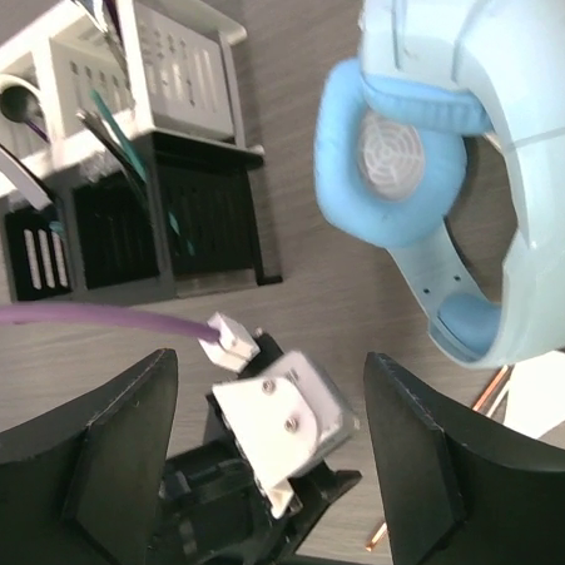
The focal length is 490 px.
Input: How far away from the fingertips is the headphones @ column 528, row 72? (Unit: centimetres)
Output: 13.0
